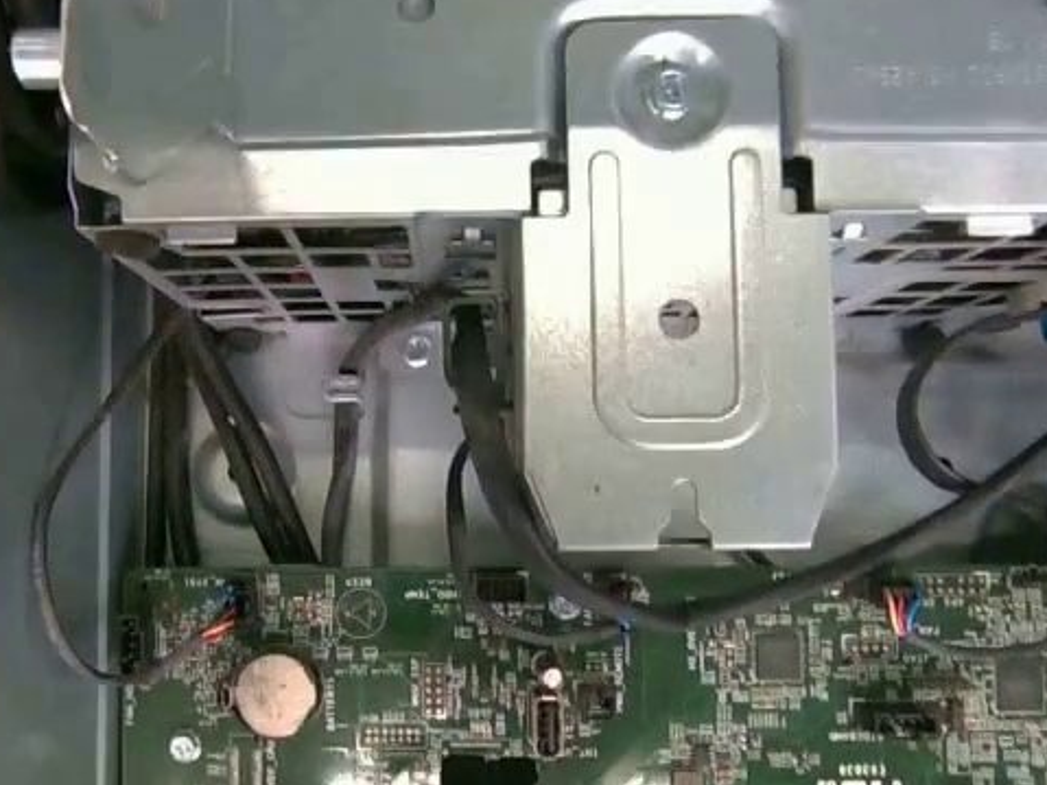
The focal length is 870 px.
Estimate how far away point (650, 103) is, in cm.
13.6
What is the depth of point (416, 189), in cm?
13.9
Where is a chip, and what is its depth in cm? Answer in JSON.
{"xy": [1021, 689], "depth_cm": 20.8}
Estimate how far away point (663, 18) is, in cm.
13.6
